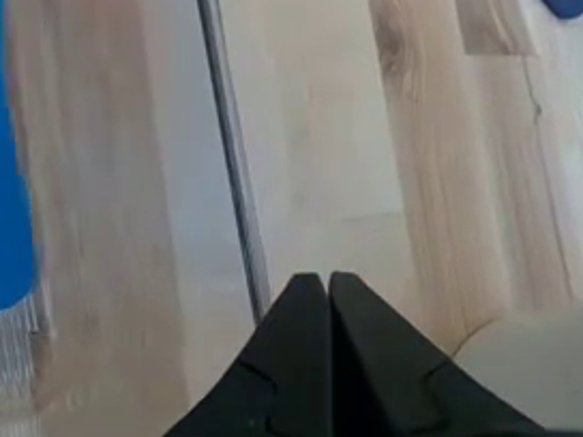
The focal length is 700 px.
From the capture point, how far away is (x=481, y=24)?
29.0cm

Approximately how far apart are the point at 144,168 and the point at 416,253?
10.4 cm

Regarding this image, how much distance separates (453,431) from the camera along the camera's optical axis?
6.3cm

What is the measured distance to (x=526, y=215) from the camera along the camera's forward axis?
0.936 feet

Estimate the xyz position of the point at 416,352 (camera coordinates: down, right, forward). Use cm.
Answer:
(1.5, 1.4, 8.0)

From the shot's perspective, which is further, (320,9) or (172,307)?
(320,9)

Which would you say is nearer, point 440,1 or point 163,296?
point 163,296

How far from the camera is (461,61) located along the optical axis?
0.921 feet

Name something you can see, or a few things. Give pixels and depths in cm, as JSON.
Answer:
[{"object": "basket", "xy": [206, 99], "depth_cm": 22.2}]

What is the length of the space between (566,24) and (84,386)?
0.256 metres

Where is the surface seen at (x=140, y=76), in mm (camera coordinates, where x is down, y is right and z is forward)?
(-44, -47, 212)

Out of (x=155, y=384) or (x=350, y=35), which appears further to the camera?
(x=350, y=35)

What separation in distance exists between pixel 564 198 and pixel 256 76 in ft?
0.481

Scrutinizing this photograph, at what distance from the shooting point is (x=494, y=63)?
28.9cm

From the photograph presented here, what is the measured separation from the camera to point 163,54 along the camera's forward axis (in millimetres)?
217

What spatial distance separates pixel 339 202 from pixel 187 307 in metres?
0.066

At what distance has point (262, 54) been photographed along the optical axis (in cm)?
23.6

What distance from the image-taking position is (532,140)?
29.4 cm
